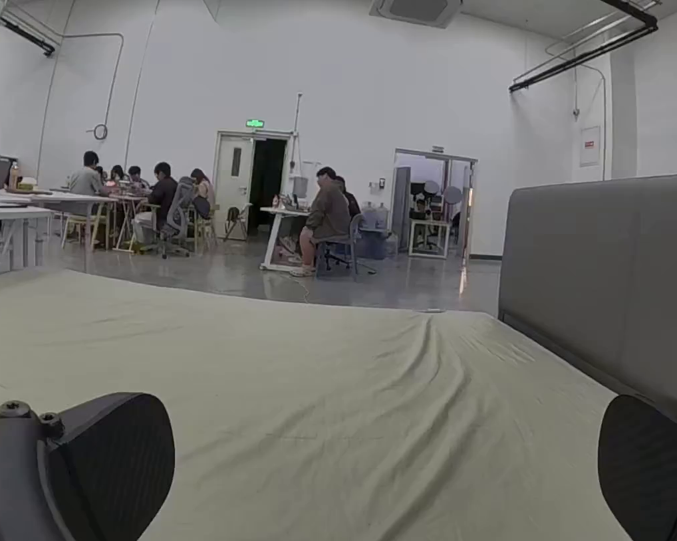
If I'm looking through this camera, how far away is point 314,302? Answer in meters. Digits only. 3.50
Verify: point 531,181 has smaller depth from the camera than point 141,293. no
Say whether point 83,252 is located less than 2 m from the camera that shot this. no
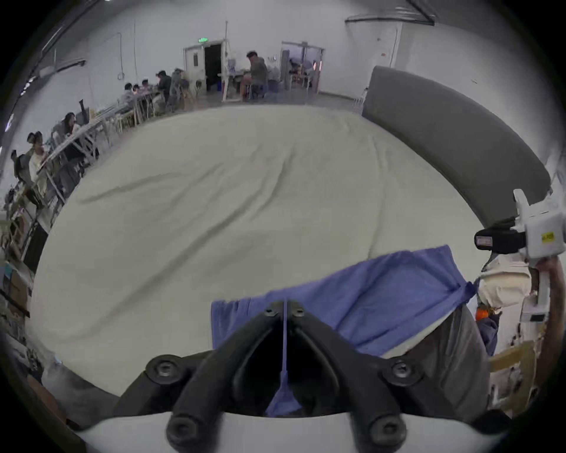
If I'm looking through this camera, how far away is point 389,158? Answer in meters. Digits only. 0.61
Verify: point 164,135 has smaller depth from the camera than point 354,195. no
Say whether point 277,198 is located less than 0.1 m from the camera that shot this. no
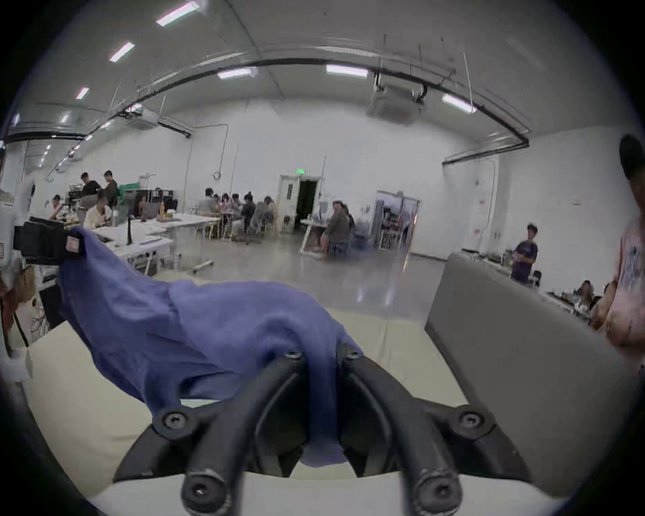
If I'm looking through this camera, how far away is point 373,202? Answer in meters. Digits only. 6.49
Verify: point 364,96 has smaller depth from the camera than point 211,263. no
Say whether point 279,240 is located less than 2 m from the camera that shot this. no
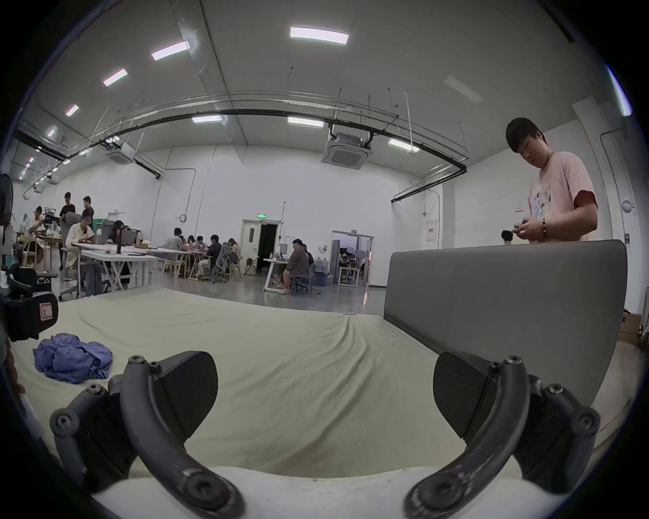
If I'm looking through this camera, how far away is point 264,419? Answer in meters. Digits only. 0.33
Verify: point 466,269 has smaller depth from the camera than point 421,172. yes
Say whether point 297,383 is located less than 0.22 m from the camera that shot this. no
